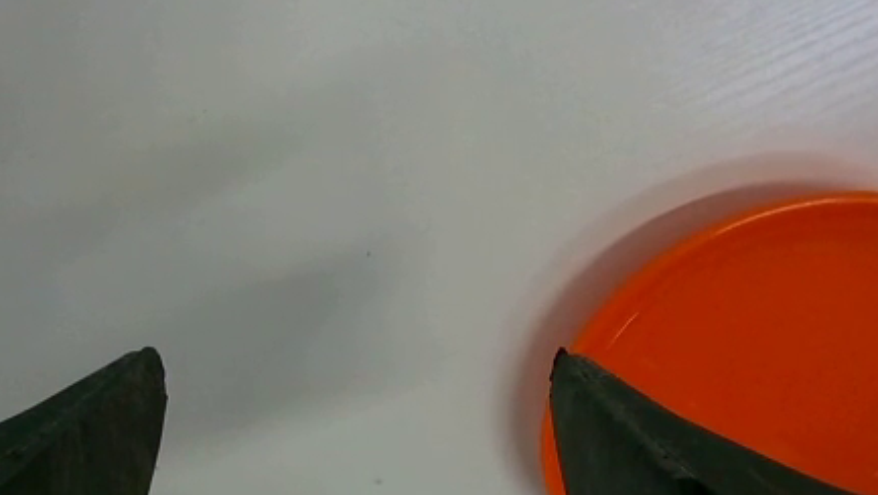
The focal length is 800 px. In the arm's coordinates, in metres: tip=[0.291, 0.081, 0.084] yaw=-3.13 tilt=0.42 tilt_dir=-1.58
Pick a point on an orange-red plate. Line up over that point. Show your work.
Orange-red plate: at (844, 333)
Where the gripper would land: (361, 215)
Gap right in the picture: about 0.148 m
Gap up in the picture: about -0.042 m
Picture right, in the arm's axes = (cos(yaw), sin(yaw)) = (cos(-3.13), sin(-3.13)) = (-1.000, -0.012)
Picture up, in the arm's axes = (-sin(yaw), cos(yaw)) = (0.012, -1.000)
Move = gap right * picture right + gap up * picture up = 0.148 * (-1.000, -0.012) + (-0.042) * (0.012, -1.000) = (-0.149, 0.040) m
Goal = tip + move = (0.291, 0.081) + (-0.149, 0.040) = (0.142, 0.121) m
Length of the move = sqrt((-0.149)^2 + 0.040^2) = 0.154 m
Lined up to begin with (within 0.02 m)? 0.154 >= 0.02, so no
